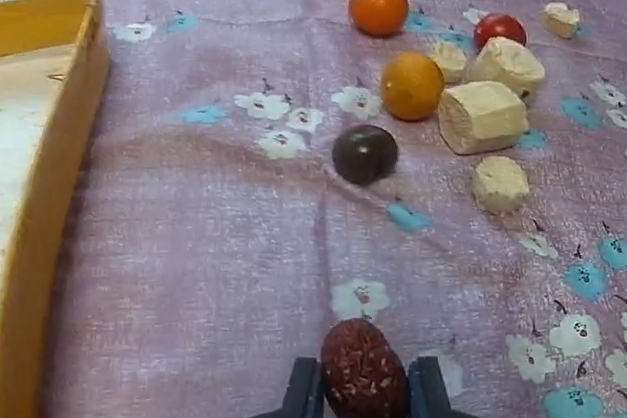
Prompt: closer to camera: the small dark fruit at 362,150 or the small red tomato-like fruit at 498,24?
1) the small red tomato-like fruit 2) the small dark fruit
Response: 2

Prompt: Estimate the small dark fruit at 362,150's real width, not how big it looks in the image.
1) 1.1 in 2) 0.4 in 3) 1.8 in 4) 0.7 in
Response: 1

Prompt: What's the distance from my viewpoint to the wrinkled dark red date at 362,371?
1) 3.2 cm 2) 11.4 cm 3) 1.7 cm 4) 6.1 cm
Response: 2

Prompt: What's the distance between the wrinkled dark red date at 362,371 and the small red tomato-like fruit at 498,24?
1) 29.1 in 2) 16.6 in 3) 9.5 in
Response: 3

